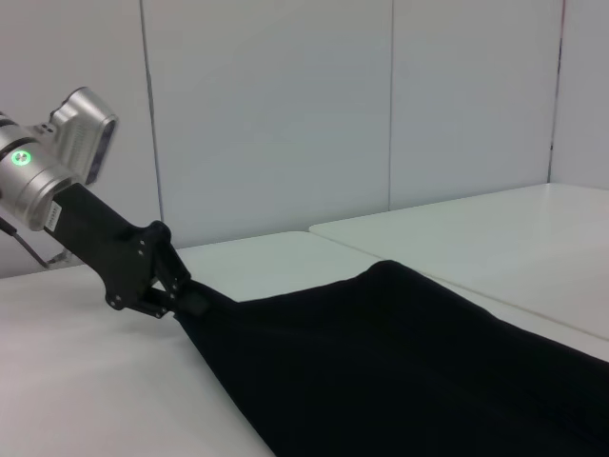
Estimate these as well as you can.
Q1. Please tell me the depth of the point at x=127, y=169 as seen from the camera. Reply in plain English.
A1. Maybe 0.750 m.

Q2. Please tell me the depth of the shirt seen at x=400, y=362 as seen from the camera. Reply in plain English.
A2. Maybe 0.428 m.

Q3. Please tell me the depth of the point at x=364, y=45 as seen from the camera. Reply in plain English.
A3. Maybe 0.892 m.

Q4. Please tell me the depth of the point at x=186, y=158 as seen from the camera. Reply in plain English.
A4. Maybe 0.786 m.

Q5. Please tell me the depth of the point at x=564, y=315 as seen from the camera. Reply in plain English.
A5. Maybe 0.523 m.

Q6. Please tell me the depth of the point at x=117, y=372 as seen from the camera. Reply in plain English.
A6. Maybe 0.448 m.

Q7. The point at x=115, y=29 or the point at x=215, y=372: which one is nearer the camera? Reply in plain English.
A7. Going with the point at x=215, y=372.

Q8. Distance from the shirt seen at x=400, y=362 to the point at x=115, y=29? Reply in plain English.
A8. Around 0.533 m, point to point.

